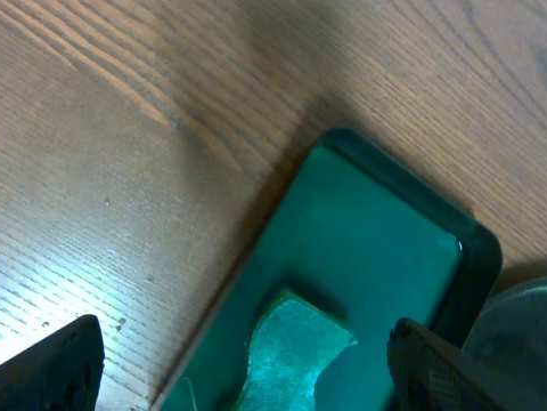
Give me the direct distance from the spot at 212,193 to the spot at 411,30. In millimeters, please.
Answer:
232 millimeters
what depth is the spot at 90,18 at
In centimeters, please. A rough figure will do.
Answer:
26 centimeters
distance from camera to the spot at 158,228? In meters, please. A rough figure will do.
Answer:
0.27 meters
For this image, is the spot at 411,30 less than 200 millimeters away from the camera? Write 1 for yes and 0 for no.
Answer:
0
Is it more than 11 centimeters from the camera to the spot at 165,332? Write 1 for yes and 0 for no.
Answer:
1
